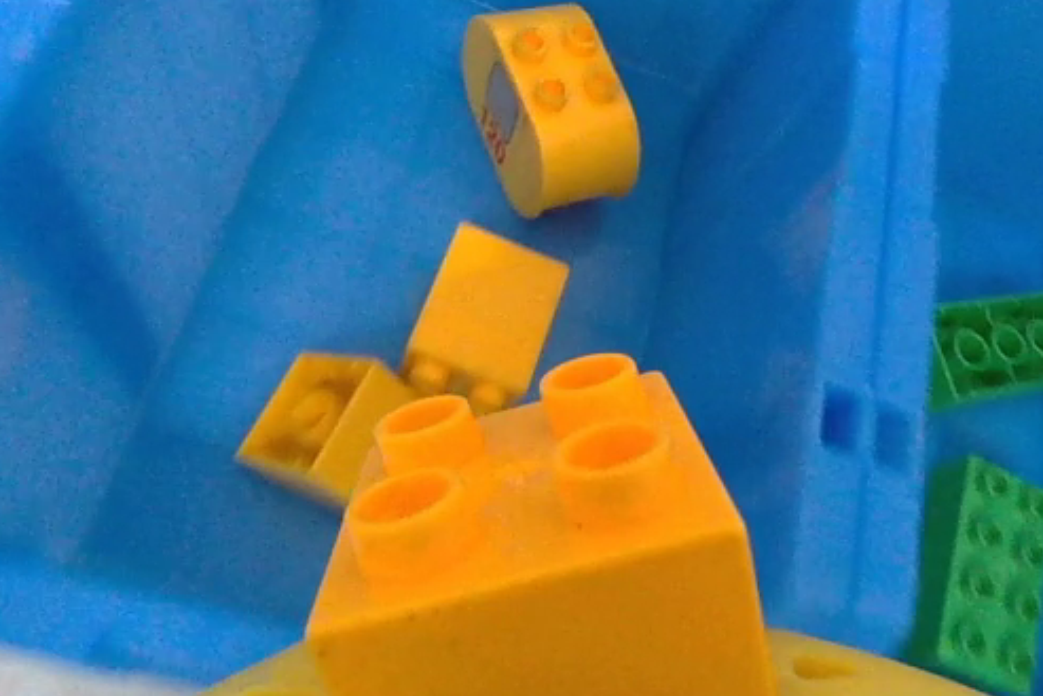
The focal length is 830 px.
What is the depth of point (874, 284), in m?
0.15
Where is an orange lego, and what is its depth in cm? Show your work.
Position in the image: (534, 633)
Edge pixels: (322, 674), (757, 595)
Size in the image = √((757 − 322)² + (674 − 595)²) = 442 px
Actual size ≈ 3.1 cm
Depth = focal length × actual size ÷ size in the image = 830 × 3.1 ÷ 442 = 5.8 cm
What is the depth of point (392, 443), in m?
0.08
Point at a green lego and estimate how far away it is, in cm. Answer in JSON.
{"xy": [999, 343], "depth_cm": 27.6}
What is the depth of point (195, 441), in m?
0.21
